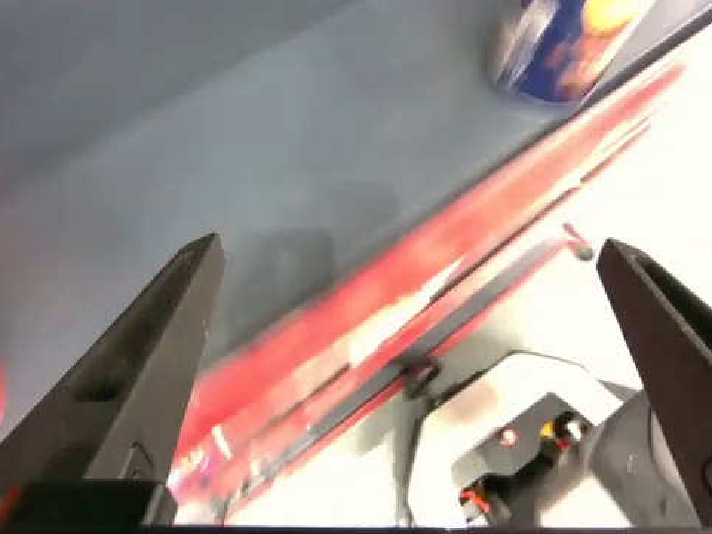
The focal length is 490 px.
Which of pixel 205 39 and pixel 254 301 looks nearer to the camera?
pixel 254 301

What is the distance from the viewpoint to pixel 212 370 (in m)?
0.236

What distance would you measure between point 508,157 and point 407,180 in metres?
0.061

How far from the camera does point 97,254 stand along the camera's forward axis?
10.15 inches

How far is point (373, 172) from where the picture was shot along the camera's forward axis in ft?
0.900

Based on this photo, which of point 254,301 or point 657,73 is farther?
point 657,73

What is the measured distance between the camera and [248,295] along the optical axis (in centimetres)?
24.9

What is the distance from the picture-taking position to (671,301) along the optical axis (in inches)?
3.91

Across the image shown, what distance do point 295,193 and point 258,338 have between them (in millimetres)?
82

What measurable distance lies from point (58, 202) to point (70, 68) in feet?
0.293

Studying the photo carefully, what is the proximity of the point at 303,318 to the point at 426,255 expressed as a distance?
0.077 m

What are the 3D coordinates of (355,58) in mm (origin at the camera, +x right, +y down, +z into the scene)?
(0, -129, 302)

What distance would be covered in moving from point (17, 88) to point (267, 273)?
192 millimetres

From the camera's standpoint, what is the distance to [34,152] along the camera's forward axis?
0.915ft

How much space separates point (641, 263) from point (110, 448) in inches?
4.44

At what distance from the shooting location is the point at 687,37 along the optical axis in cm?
30.9

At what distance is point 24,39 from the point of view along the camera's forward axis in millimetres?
305

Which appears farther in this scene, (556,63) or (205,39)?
(205,39)

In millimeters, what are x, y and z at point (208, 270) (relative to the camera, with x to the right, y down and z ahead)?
(-36, 1, 119)

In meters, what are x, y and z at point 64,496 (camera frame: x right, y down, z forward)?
(-0.037, 0.029, 0.062)

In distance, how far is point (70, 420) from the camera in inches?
2.94
